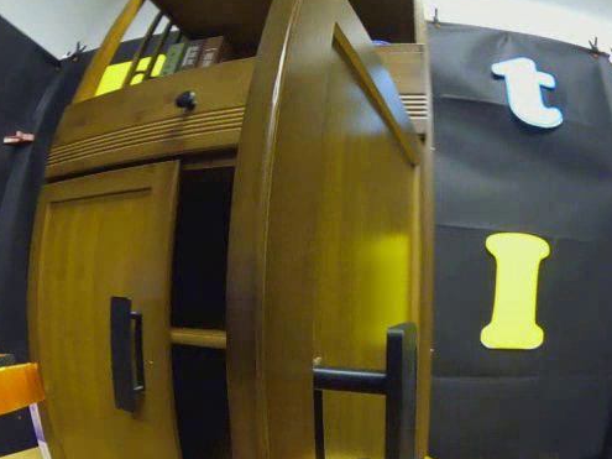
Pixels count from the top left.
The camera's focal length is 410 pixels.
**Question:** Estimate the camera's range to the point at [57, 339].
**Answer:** about 45.0 cm

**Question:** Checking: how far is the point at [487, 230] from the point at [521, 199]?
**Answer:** about 13.1 cm

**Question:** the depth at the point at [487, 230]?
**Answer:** about 86.8 cm

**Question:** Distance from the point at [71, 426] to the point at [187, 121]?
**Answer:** about 48.8 cm

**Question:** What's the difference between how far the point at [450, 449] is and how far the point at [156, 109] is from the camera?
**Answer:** about 29.1 cm

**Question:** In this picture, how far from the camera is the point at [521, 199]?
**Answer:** about 86.8 cm

